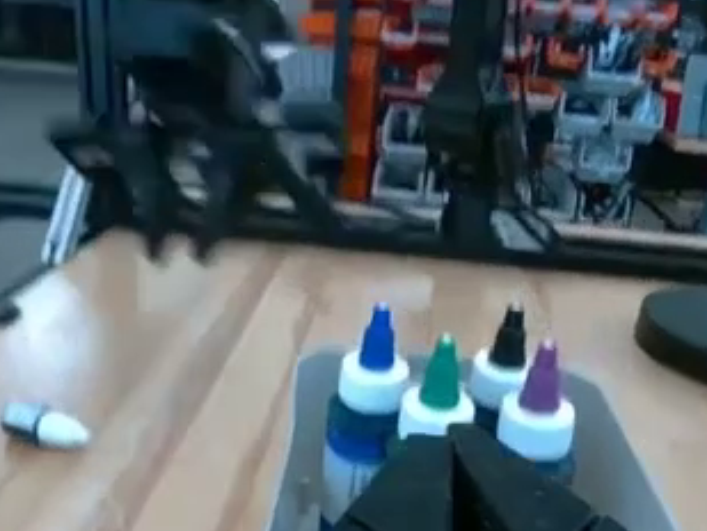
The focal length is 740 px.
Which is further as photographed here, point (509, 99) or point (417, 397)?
point (509, 99)

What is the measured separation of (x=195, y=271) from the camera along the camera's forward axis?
0.658m

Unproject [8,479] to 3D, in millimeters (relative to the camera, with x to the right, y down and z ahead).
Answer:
(-172, 107, 365)

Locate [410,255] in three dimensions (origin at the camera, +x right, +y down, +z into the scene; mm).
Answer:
(57, -9, 737)

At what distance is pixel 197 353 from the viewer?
20.08 inches

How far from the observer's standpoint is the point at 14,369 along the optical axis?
0.472m

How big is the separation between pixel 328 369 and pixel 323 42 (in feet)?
7.878

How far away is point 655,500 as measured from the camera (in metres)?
0.253

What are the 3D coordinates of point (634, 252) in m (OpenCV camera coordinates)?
(0.283, -0.012, 0.737)

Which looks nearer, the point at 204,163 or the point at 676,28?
the point at 204,163

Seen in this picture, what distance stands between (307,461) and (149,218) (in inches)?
8.03

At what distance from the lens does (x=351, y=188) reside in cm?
264.7

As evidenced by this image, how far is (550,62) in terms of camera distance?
2168mm

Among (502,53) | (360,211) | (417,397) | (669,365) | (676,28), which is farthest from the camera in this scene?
(676,28)

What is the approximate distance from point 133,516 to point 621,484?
0.220 meters

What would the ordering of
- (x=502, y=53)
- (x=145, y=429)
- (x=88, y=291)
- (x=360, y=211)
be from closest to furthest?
1. (x=145, y=429)
2. (x=88, y=291)
3. (x=502, y=53)
4. (x=360, y=211)

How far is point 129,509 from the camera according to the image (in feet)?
1.146

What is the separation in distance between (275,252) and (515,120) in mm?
261

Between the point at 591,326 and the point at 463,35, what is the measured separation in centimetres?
28.2

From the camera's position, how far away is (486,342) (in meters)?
0.558

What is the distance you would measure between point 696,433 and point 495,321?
189mm

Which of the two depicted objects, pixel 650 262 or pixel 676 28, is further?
pixel 676 28

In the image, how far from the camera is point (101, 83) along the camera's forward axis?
0.711m
